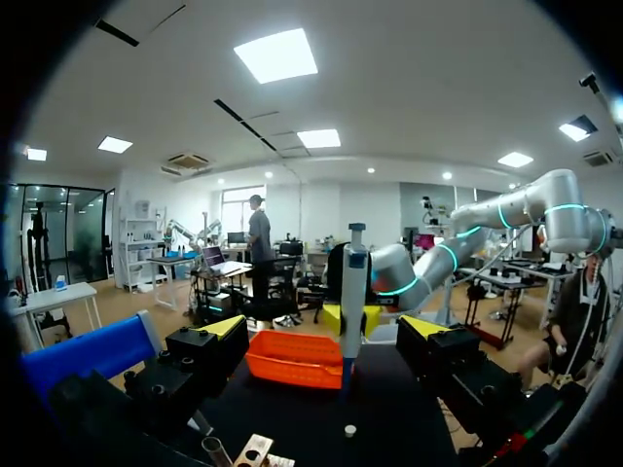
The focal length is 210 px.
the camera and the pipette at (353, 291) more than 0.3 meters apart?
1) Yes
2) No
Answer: 2) No
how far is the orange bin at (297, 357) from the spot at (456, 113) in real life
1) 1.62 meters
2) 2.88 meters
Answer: 2) 2.88 meters
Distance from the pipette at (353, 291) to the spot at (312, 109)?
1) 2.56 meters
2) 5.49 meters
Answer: 1) 2.56 meters
